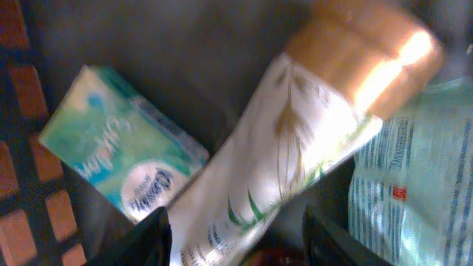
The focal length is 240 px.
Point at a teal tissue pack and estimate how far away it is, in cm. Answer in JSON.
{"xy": [122, 158], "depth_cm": 11.5}
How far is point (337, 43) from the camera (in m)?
0.07
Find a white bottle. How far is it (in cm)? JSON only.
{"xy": [273, 170], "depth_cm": 8.2}
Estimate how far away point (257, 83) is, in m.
0.13
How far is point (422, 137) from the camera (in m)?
0.09
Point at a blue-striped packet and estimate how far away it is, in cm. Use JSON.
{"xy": [417, 185], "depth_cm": 8.6}
